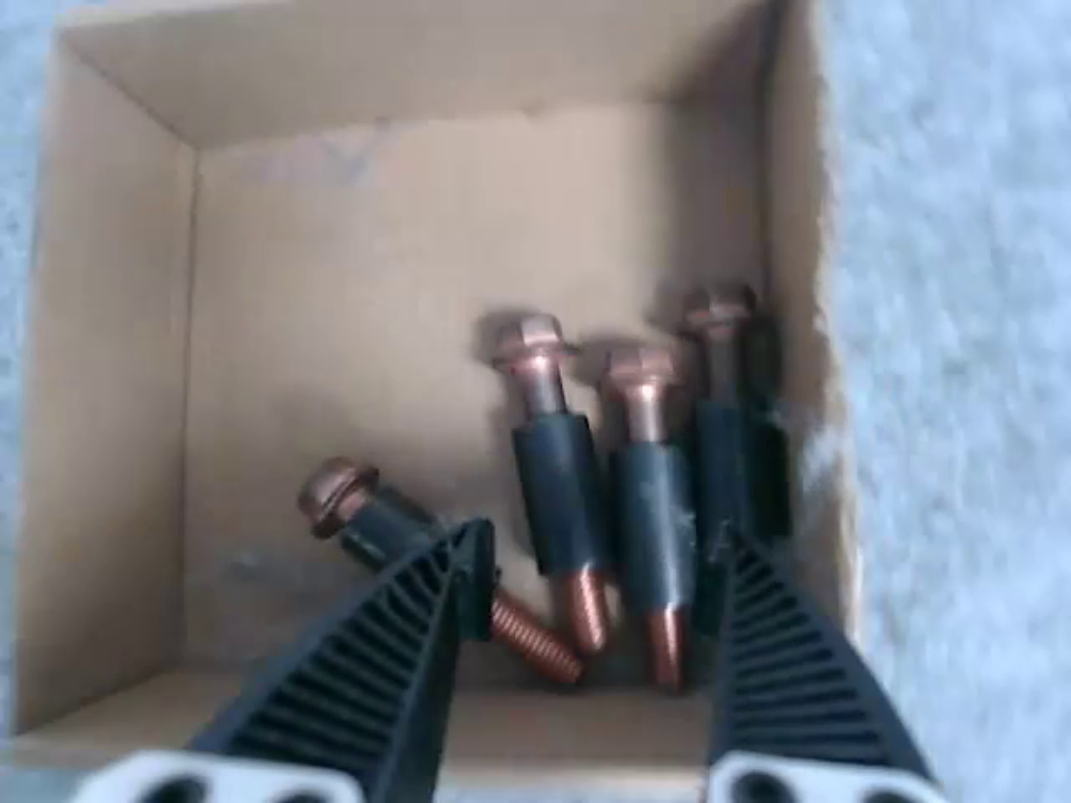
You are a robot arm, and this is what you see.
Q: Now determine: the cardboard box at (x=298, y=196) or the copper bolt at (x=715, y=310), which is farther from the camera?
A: The cardboard box
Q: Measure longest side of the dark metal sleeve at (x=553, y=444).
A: Approx. 3.4 cm
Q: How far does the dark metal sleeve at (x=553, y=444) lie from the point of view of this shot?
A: Approx. 16.6 cm
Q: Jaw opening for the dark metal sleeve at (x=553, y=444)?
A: Approx. 1.7 cm
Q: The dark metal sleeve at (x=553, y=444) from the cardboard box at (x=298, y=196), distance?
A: Approx. 10.1 cm
